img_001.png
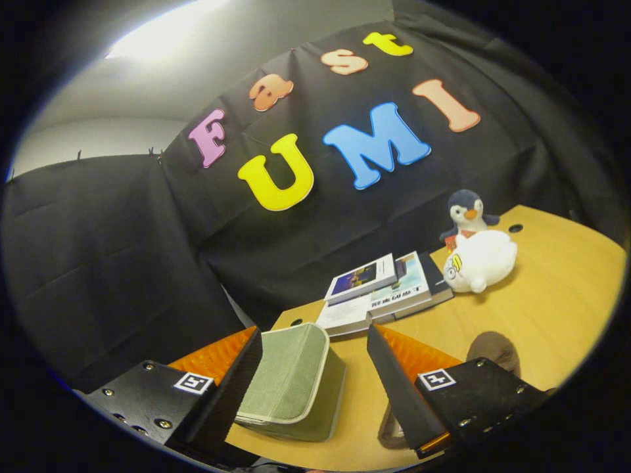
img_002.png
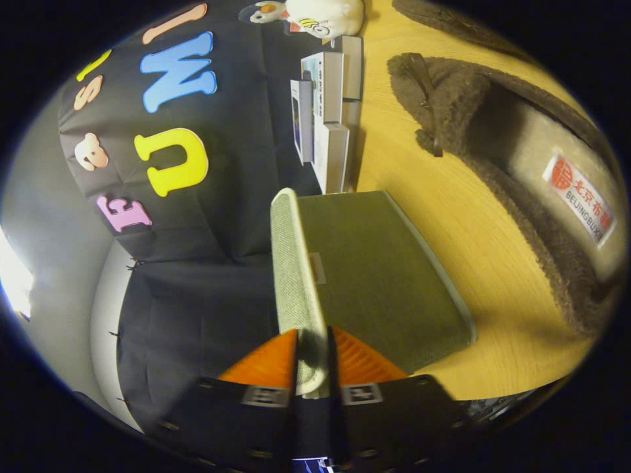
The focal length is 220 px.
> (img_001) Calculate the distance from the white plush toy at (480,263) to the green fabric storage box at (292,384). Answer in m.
0.460
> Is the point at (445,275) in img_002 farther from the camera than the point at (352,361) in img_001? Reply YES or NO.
NO
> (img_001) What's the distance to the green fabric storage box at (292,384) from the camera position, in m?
0.239
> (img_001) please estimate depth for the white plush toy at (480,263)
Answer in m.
0.377
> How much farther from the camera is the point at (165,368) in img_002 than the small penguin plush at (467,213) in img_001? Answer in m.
0.184
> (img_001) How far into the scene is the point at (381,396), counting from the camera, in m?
0.281
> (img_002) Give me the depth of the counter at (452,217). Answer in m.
0.198
